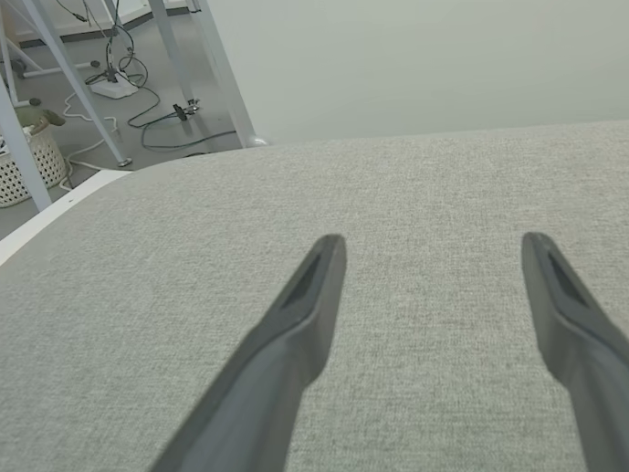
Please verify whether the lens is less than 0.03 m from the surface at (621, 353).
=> no
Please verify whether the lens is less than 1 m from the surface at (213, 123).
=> no
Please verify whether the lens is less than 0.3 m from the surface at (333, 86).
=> no
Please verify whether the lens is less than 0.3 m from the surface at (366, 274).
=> yes
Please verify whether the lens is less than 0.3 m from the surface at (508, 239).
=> yes
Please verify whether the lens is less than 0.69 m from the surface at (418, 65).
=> yes
